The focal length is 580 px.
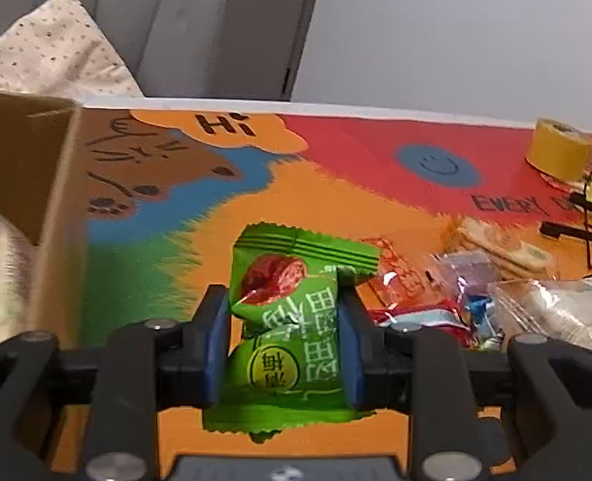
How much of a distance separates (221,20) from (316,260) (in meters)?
0.891

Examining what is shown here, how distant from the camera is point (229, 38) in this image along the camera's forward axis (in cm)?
198.3

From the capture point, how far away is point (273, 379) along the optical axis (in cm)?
13.5

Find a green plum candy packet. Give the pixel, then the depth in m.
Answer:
(290,322), 0.138 m

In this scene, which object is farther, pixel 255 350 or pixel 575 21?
pixel 575 21

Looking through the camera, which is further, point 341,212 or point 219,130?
point 219,130

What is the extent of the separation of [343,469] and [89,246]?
0.309 m

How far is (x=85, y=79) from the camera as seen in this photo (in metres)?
0.913

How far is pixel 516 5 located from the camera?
114.5cm

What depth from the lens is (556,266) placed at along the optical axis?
0.409 meters

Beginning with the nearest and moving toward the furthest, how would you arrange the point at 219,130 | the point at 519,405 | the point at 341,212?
the point at 519,405 < the point at 341,212 < the point at 219,130

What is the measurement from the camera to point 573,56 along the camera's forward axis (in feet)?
3.339

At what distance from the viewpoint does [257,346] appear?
13.6 cm

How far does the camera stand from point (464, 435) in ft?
0.233

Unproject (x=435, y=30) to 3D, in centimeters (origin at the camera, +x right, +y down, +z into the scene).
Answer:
(37.2, -54.7, 141.3)

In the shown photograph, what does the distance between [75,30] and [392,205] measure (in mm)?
705

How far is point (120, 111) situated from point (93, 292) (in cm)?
25.3

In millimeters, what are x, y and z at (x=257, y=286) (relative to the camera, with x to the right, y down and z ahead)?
(-10, 12, 148)
